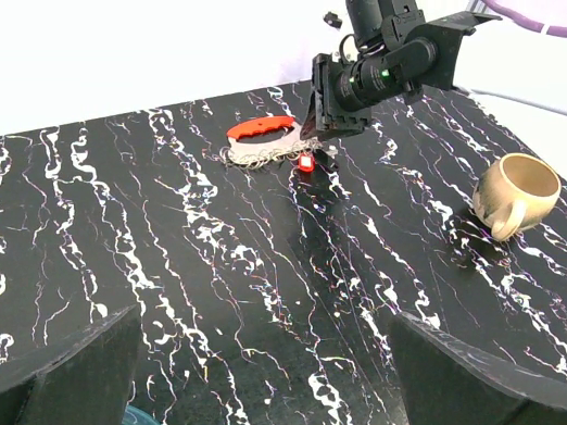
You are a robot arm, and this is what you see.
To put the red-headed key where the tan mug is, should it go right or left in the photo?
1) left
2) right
2
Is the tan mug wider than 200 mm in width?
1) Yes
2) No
2
